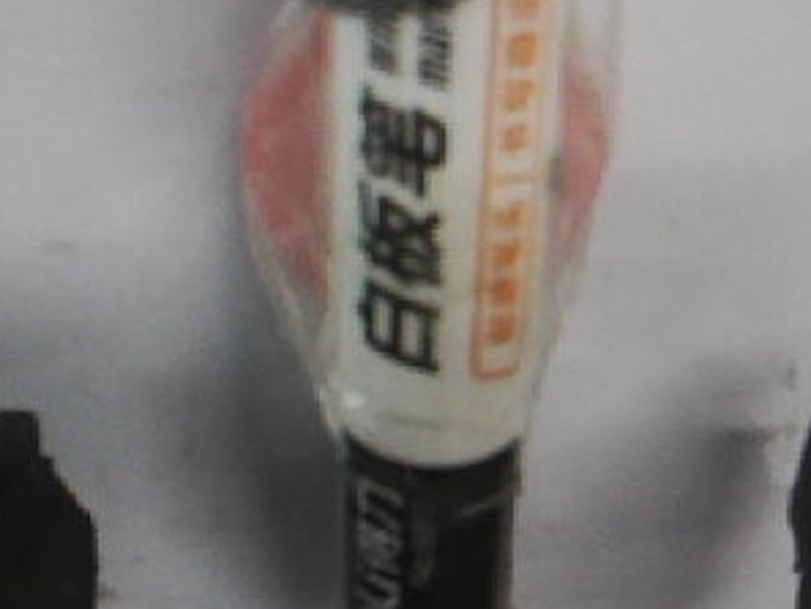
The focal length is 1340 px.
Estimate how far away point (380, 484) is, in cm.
10.2
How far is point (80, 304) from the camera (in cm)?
12.1
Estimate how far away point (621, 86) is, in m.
0.112
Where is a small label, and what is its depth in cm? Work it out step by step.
Location: (430, 528)
Opposite edges: (347, 577), (505, 585)
Size in the image = sqrt((505 - 347)**2 + (585 - 577)**2) = 158 px
Actual size ~ 1.3 cm
Distance = focal length * actual size / size in the image = 1340 * 1.3 / 158 = 11.0 cm
